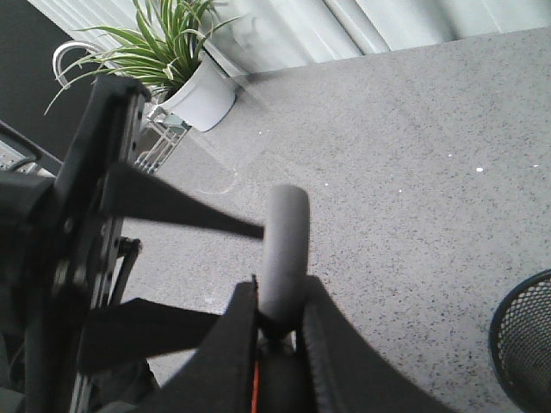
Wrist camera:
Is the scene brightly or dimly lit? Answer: Fairly brightly lit
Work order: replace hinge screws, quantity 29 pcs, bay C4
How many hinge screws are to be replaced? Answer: The work order calls for 29 pcs of hinge screws.
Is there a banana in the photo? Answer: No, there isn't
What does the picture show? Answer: A black gripper holds a grey, rounded object above a speckled grey surface, with a potted plant at the upper left and a black mesh container at the right.
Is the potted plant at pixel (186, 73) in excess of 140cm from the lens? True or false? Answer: False.
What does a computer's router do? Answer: Directs data between networks
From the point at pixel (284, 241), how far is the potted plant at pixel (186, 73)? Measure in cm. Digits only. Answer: 99
